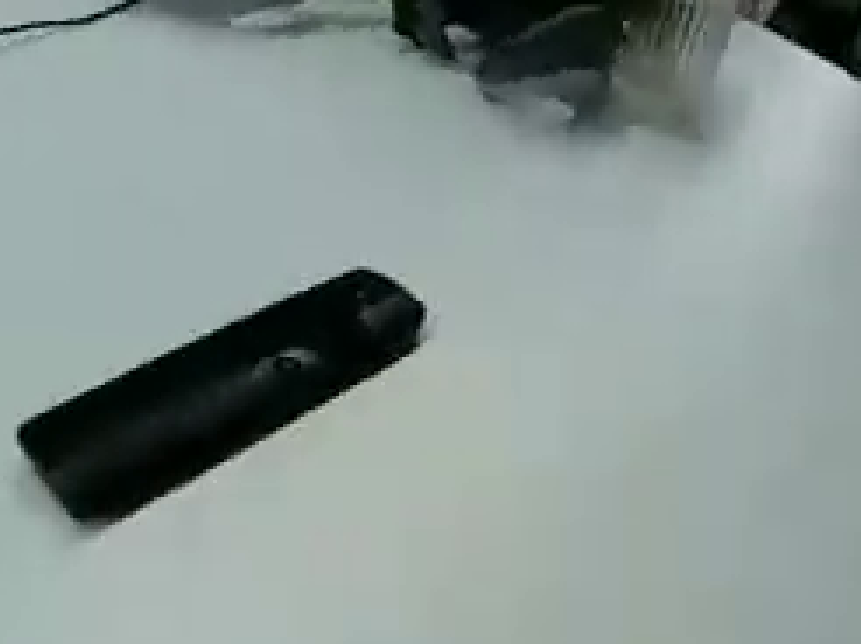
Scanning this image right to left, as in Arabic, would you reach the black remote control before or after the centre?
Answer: after
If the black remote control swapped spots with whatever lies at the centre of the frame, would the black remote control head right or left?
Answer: right
